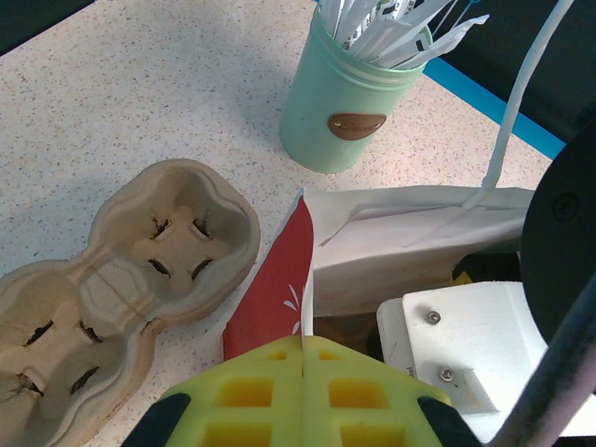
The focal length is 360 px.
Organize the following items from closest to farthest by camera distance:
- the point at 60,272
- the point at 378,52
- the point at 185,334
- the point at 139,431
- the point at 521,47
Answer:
the point at 139,431 → the point at 60,272 → the point at 378,52 → the point at 185,334 → the point at 521,47

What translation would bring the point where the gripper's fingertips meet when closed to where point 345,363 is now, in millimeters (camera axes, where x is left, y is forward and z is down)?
(-9, -18, -5)

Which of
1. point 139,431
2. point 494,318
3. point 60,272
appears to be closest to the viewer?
point 139,431

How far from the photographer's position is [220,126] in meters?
0.410

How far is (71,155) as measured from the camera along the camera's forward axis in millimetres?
354

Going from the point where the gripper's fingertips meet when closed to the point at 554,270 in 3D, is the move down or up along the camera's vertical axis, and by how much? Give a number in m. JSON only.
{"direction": "up", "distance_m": 0.024}

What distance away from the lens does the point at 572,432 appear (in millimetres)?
134

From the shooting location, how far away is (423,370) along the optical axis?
0.130 metres

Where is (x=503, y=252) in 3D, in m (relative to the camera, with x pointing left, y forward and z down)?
(-0.104, 0.182, 0.015)

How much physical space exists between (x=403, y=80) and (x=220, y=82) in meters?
0.233

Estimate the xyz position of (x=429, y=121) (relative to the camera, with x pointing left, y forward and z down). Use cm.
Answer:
(-18.2, 49.8, -14.0)

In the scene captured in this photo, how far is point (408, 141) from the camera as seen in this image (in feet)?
1.552

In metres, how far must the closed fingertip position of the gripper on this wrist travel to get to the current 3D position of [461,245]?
0.118

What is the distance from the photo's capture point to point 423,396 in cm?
6.3

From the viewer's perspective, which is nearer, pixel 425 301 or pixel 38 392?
pixel 425 301

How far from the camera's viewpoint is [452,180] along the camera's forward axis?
465mm

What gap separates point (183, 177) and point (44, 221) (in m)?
0.153

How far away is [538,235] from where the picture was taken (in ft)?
0.269

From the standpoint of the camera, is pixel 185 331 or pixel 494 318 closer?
pixel 494 318

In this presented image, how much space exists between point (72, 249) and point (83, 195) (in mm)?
54

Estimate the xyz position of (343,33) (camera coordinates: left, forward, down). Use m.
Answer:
(-0.034, 0.268, -0.142)

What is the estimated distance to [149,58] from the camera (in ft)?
1.388

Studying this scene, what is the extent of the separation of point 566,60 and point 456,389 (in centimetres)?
55.0

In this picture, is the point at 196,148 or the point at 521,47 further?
the point at 521,47

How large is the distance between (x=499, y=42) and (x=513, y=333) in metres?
0.526

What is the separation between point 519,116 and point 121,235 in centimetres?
58.6

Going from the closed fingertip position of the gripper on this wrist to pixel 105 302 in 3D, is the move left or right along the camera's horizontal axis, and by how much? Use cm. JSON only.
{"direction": "left", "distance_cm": 12.3}
